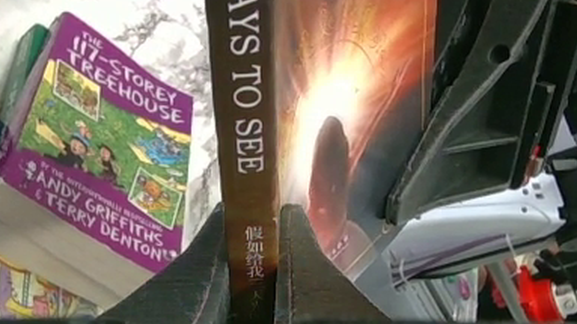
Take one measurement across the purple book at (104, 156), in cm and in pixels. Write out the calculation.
Actual size ≈ 13.2 cm
Edge pixels: (13, 116), (185, 193)
Size in pixels = √((185 − 13)² + (193 − 116)²) = 188 px
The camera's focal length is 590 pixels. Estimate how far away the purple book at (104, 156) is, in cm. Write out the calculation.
Distance from the camera = focal length × actual size / size in pixels = 590 × 13.2 / 188 = 41.4 cm
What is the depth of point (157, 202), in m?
0.416
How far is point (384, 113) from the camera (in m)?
0.194
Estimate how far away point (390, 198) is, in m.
0.222
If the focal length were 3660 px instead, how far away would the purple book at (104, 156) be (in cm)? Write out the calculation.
Distance from the camera = focal length × actual size / size in pixels = 3660 × 13.2 / 188 = 257.0 cm
